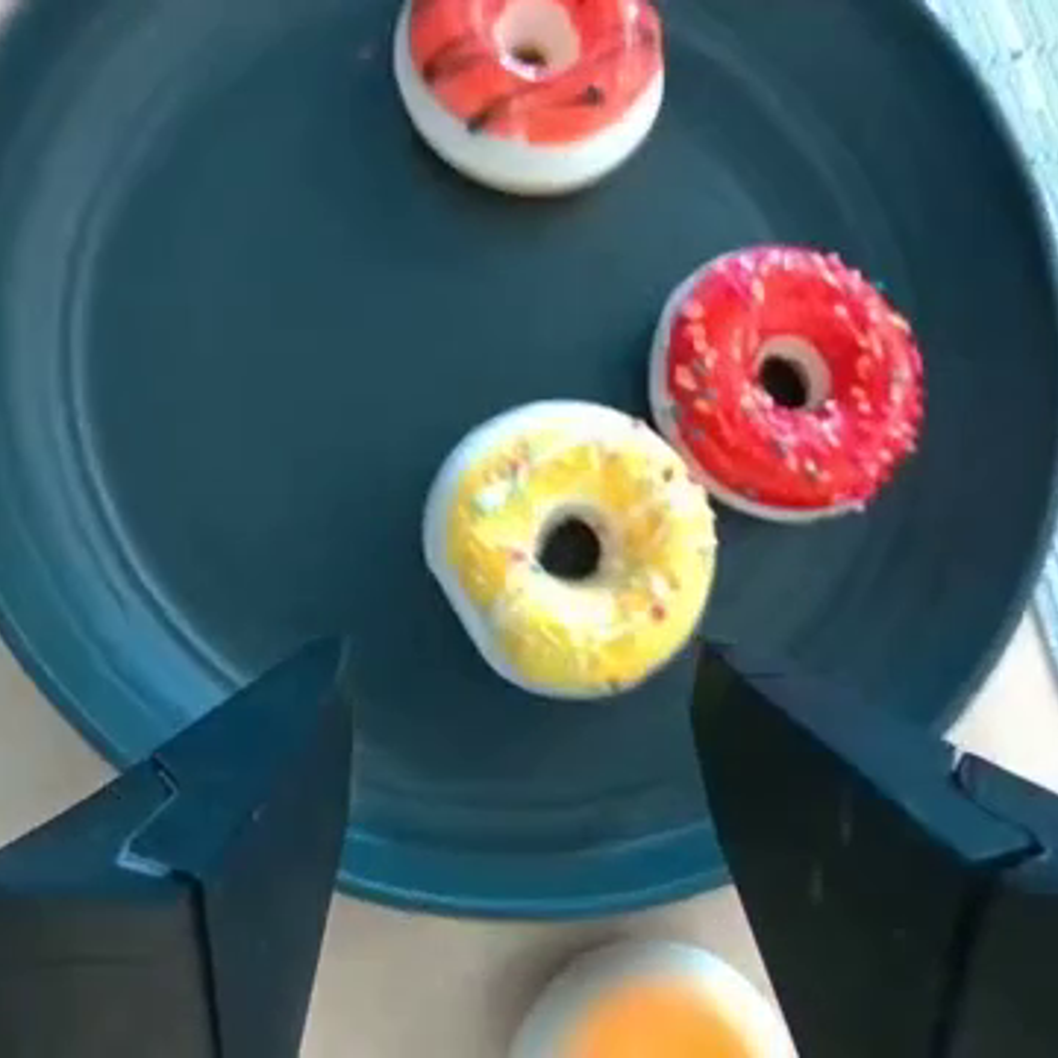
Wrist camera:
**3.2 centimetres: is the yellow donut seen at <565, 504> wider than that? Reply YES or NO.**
YES

